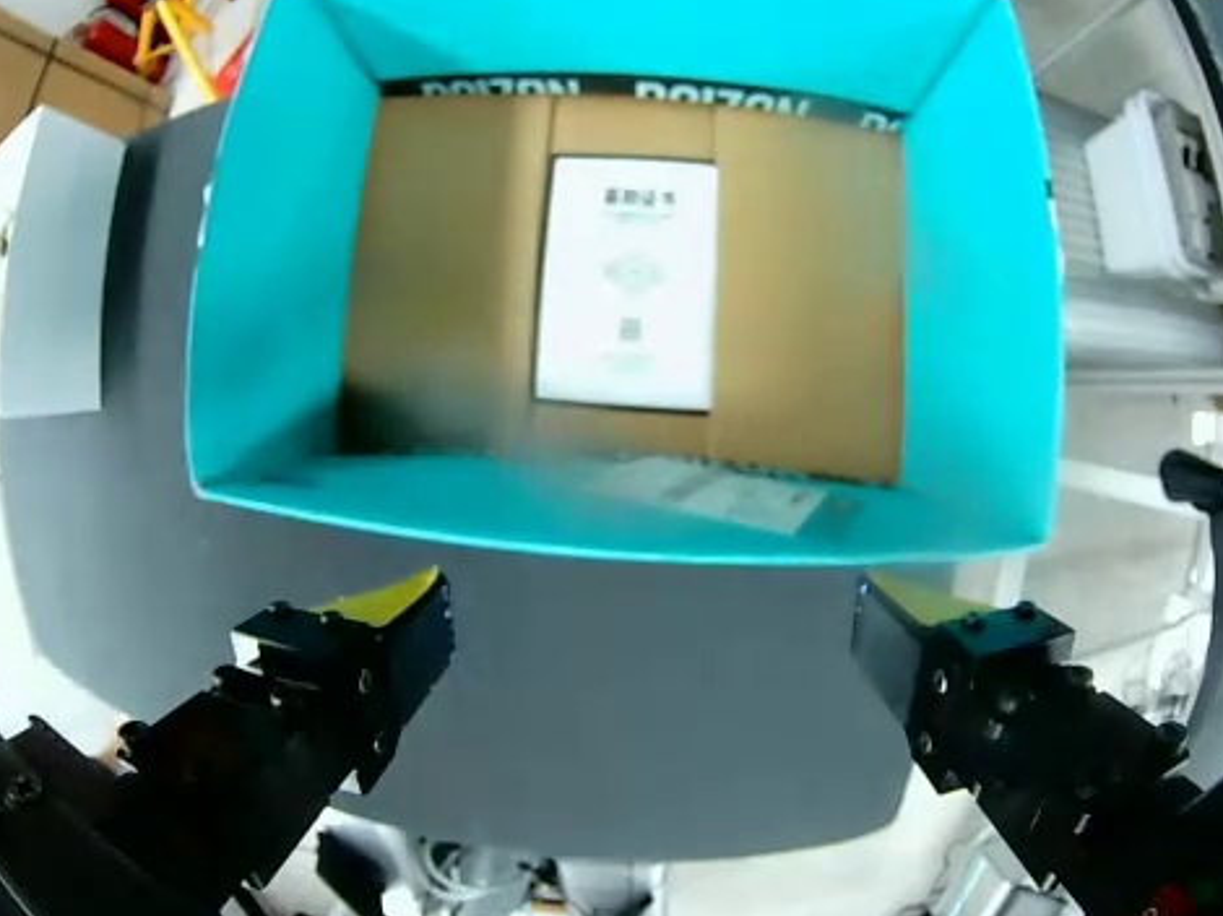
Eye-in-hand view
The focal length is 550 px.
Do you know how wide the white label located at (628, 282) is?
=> approximately 4.4 inches
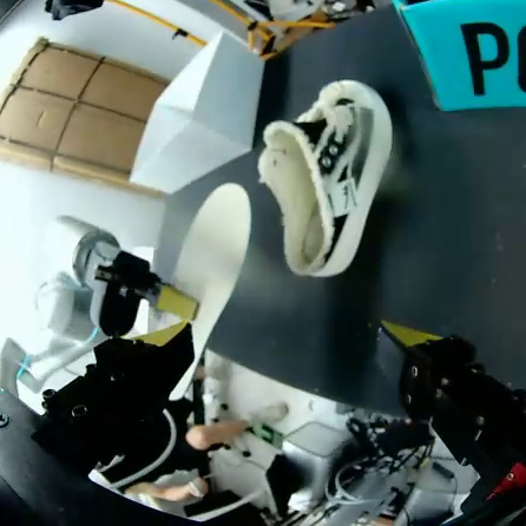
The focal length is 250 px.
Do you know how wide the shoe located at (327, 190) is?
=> approximately 5.5 inches
